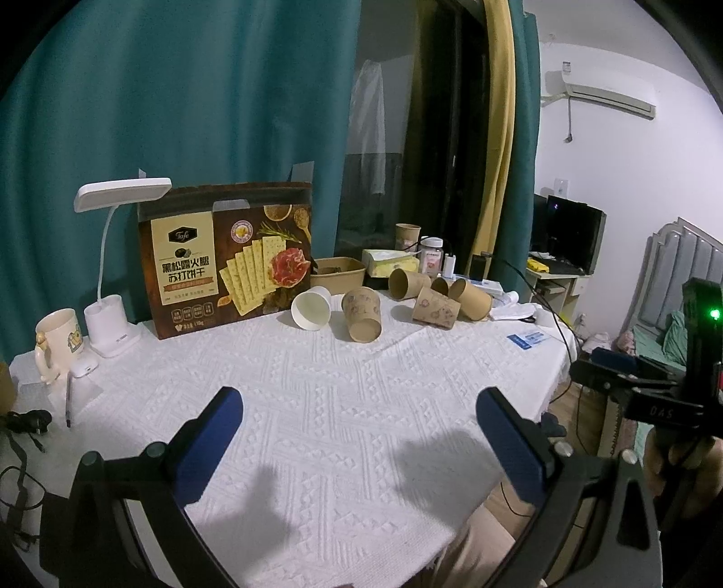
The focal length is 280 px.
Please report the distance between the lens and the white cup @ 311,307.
around 49.7cm
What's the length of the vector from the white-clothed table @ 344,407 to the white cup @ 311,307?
around 21.6cm
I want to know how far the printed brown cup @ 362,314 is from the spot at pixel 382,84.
around 150.2cm
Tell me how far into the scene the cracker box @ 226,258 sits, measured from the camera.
around 44.4cm
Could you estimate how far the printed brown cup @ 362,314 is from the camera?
around 45.7cm
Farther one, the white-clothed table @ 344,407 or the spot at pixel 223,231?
the spot at pixel 223,231
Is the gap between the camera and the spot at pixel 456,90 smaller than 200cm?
yes
